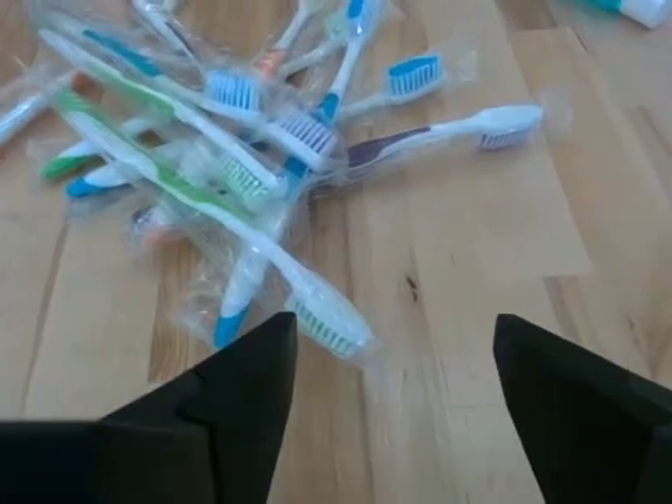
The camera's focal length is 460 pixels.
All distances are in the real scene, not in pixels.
The segment joining the spot at pixel <660, 30> and the spot at pixel <191, 328> has a length of 28.6 centimeters.
The segment joining the spot at pixel <135, 254> and the spot at pixel <585, 340> has a length of 18.3 centimeters.
The segment joining the spot at pixel <625, 98> and the spot at pixel <224, 230> has a length of 20.3 centimeters.
